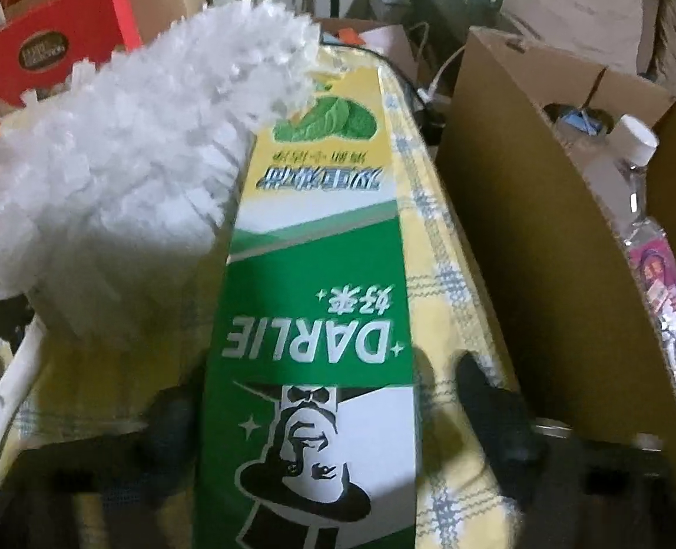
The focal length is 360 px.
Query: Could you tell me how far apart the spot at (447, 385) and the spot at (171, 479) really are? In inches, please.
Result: approx 4.1 in
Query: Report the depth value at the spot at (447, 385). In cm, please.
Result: Depth: 13.2 cm.
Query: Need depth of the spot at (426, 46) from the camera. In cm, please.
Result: Its depth is about 56.7 cm.
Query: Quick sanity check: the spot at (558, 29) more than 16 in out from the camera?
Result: yes
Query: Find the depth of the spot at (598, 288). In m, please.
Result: 0.107 m.
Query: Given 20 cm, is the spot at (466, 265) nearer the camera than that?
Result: yes
